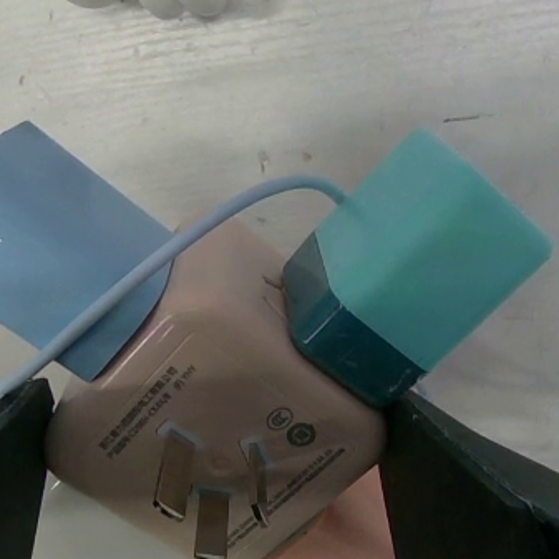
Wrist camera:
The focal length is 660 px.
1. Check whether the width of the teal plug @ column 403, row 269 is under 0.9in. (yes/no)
No.
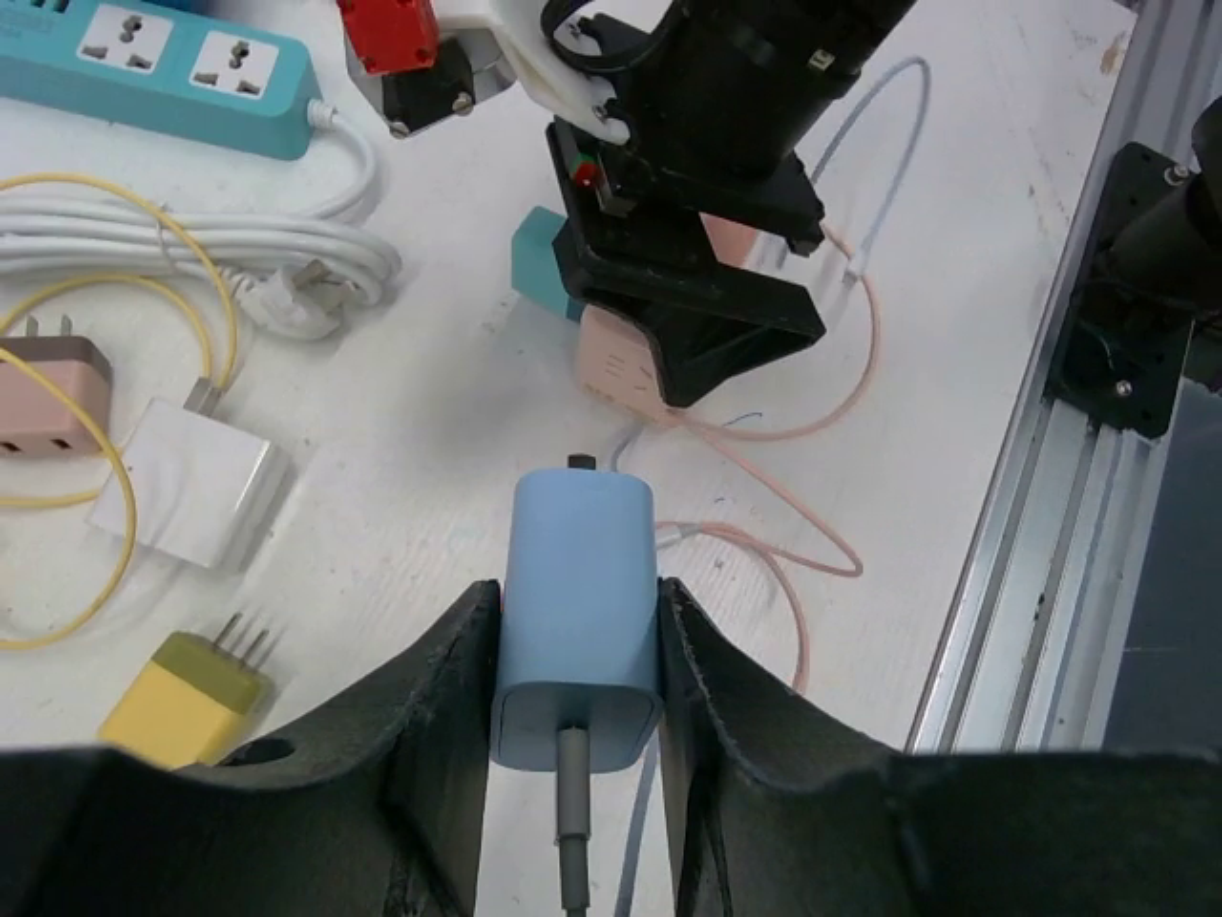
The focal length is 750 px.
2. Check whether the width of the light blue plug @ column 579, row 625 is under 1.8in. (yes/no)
Yes.
